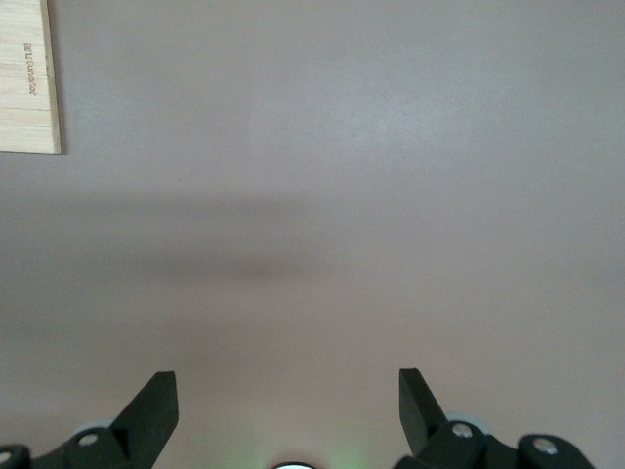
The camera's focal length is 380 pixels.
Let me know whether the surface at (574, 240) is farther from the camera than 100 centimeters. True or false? False
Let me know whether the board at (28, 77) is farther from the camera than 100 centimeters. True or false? False
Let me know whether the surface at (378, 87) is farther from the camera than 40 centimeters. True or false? True
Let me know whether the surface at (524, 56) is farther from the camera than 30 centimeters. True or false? True
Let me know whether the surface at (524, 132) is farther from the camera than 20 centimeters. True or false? True
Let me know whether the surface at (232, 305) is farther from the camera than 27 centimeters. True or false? True
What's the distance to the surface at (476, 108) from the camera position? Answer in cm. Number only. 56.0
